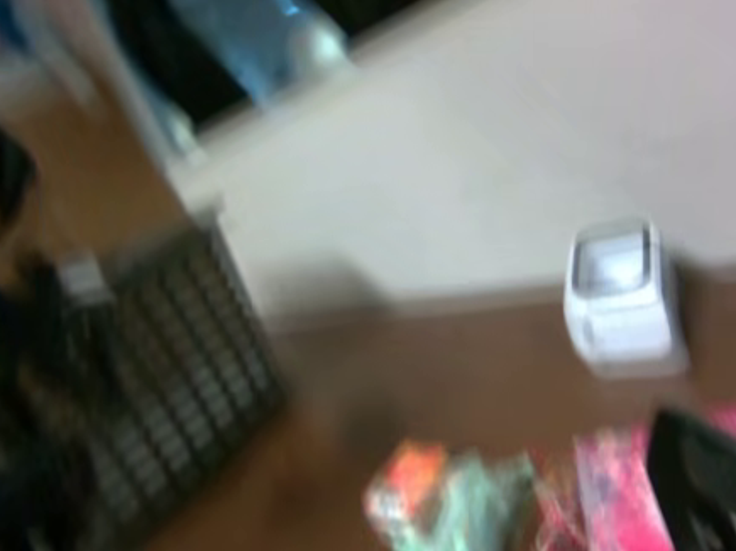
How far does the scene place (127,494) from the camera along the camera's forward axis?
0.587m

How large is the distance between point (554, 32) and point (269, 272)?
0.682 meters

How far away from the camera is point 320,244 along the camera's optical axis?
942 mm

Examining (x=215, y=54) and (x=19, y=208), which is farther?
(x=215, y=54)

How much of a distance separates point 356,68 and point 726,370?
539 millimetres

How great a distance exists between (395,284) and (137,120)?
626 mm

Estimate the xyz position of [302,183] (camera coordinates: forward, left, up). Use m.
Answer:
(0.894, 0.108, 0.152)

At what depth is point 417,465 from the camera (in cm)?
48.2

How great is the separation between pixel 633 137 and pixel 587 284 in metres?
0.167

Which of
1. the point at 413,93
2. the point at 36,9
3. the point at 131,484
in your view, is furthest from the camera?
the point at 36,9

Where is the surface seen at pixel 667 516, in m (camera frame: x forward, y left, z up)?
(0.088, -0.047, -0.038)

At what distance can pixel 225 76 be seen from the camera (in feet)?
3.046

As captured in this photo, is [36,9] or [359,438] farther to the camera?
[36,9]

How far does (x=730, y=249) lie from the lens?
578 mm

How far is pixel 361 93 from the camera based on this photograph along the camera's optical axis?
0.736m

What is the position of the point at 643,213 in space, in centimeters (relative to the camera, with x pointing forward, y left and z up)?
(60.9, -30.4, 6.9)

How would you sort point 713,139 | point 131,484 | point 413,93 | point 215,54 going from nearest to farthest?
1. point 713,139
2. point 131,484
3. point 413,93
4. point 215,54

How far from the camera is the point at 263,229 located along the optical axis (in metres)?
1.013

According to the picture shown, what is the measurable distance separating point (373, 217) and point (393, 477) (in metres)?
0.444

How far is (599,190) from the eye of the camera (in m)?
0.623

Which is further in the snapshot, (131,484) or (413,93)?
(413,93)

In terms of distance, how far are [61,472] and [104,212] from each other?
3.498 feet

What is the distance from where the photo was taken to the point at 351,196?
2.777 feet
